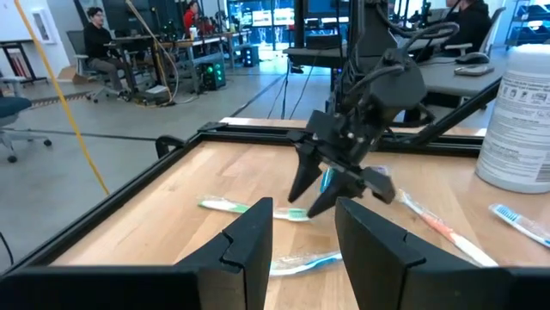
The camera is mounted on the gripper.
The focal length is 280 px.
Euclidean distance to the green-bristled toothbrush from fingertips (cm): 31.4
